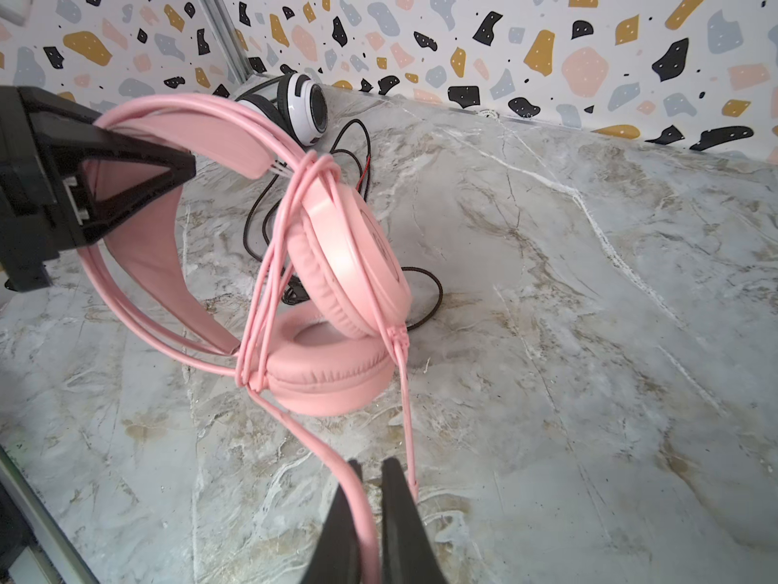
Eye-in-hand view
Question: Gripper vs the pink headset at pixel (347, 263) in the camera picture: move up or move down to point straight at it?
[A] down
[B] up
Answer: B

Question: Robot self-check: advance 0.2 m in gripper direction; still short of the pink headset at pixel (347, 263)?
[A] No
[B] Yes
Answer: A

